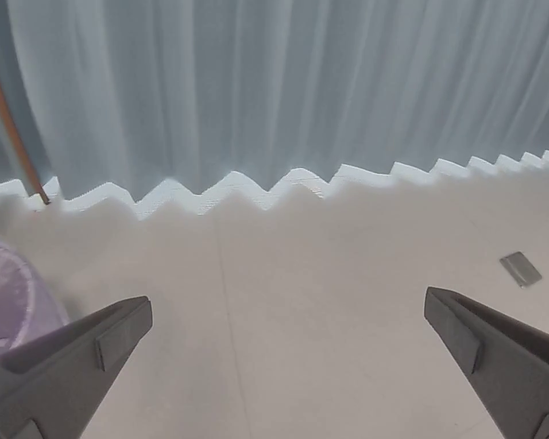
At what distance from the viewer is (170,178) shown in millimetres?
870

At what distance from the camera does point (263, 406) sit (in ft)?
1.65

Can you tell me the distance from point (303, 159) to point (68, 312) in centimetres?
73.9

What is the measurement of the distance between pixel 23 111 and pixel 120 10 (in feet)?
1.30

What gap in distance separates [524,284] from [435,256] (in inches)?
11.14

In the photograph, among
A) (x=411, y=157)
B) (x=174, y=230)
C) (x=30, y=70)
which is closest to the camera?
(x=30, y=70)

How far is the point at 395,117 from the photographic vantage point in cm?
80.1

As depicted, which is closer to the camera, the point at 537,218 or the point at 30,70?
the point at 30,70

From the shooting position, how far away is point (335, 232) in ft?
2.60

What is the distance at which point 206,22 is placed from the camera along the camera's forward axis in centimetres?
54.2

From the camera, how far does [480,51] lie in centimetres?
67.1

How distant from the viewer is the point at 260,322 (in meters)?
0.62

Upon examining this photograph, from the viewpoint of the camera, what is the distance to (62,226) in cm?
73.8

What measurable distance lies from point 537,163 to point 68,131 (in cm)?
185.9

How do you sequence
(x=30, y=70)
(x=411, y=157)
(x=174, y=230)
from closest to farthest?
(x=30, y=70) < (x=174, y=230) < (x=411, y=157)

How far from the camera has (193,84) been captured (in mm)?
602

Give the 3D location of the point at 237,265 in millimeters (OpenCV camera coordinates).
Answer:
(-88, 109, 713)

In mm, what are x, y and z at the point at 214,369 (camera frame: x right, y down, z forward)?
(-113, 285, 546)

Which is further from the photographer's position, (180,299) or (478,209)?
(478,209)

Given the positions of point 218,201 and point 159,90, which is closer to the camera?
point 159,90

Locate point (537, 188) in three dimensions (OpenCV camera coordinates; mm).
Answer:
(1085, -76, 967)

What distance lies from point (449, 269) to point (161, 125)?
848 mm

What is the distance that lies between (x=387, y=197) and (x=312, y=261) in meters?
0.36
